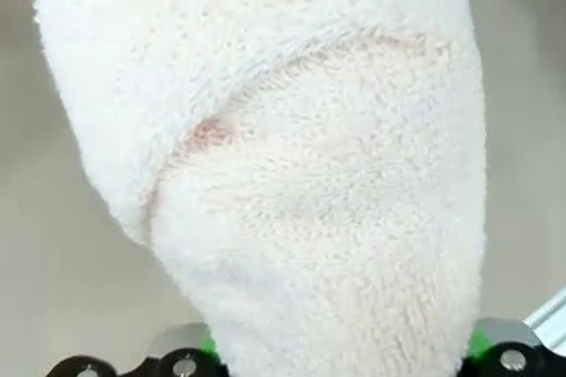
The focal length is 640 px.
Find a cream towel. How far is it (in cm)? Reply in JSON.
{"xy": [263, 59], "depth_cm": 9.1}
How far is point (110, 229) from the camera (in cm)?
28.2
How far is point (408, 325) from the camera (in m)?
0.10
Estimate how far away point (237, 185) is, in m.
0.09
